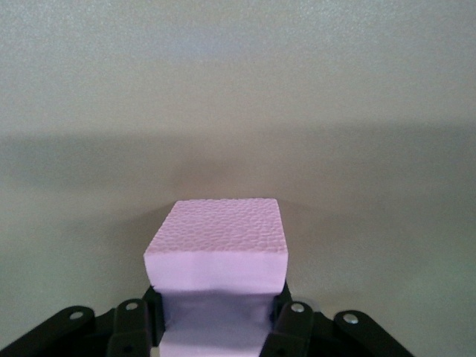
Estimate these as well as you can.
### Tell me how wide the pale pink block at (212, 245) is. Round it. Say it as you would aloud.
Six centimetres.

